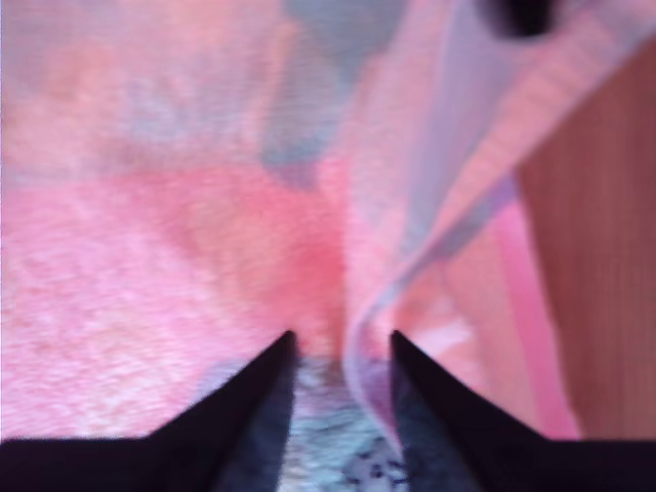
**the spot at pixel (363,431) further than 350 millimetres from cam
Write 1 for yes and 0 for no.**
0

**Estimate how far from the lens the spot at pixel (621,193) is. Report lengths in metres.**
0.194 metres.

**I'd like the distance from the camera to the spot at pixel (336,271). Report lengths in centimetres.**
15.8 centimetres.

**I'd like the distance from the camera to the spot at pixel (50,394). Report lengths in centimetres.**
13.2 centimetres.

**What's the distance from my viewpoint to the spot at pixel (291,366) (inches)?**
4.5 inches.

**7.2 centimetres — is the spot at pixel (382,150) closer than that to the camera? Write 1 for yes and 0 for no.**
0

